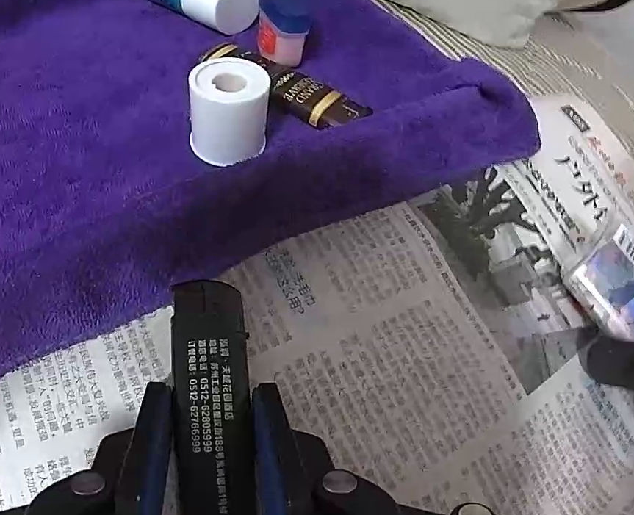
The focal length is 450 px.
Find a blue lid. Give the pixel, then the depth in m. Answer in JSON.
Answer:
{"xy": [286, 23], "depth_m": 0.178}

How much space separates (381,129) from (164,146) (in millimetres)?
81

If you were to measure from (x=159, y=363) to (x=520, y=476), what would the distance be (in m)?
0.12

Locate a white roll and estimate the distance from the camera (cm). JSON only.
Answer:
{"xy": [228, 108], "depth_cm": 14.1}

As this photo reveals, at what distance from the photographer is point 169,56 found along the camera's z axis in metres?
0.19

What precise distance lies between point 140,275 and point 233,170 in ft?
0.12

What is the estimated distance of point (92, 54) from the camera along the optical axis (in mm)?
187

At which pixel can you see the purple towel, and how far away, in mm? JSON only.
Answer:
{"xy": [42, 183], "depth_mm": 142}

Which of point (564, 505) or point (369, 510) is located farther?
point (564, 505)

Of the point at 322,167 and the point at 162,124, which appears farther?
the point at 162,124

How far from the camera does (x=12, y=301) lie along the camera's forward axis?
9.1 cm

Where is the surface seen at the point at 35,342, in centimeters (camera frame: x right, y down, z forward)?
(-7.7, 2.4, 10.5)

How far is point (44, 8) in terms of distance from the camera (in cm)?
19.5

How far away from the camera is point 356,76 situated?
0.674 ft

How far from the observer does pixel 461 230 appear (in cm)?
17.4

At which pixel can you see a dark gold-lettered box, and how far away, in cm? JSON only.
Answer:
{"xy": [317, 96], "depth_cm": 17.9}

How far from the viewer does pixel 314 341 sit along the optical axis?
0.448ft

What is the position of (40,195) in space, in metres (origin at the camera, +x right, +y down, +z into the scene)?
(-0.098, -0.024, 0.139)

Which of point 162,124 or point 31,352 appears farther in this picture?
point 162,124

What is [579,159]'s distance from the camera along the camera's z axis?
0.22m

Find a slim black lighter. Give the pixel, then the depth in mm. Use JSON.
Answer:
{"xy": [213, 418], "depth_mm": 103}

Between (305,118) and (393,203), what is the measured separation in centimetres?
4.9
